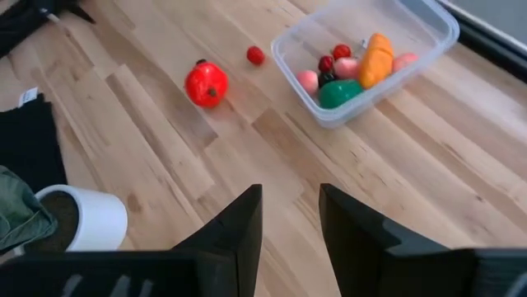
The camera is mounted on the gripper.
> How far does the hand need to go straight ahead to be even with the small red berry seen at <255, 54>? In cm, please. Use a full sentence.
Only counting the approach direction, the small red berry seen at <255, 54> is forward of the fingertip plane by 31.7 cm.
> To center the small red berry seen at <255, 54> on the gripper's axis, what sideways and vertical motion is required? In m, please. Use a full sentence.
The sideways and vertical offset from the gripper's axis to the small red berry seen at <255, 54> is 0.031 m to the left and 0.048 m up.
